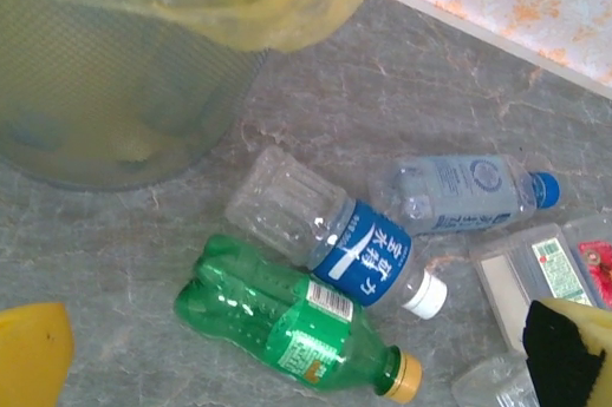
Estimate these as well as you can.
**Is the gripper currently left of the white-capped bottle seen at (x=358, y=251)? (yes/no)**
yes

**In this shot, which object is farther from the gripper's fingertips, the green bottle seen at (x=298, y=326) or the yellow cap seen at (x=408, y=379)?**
the yellow cap

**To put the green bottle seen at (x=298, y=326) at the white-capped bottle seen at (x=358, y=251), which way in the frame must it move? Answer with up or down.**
up

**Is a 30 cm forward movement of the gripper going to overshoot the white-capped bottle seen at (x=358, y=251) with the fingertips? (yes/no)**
yes

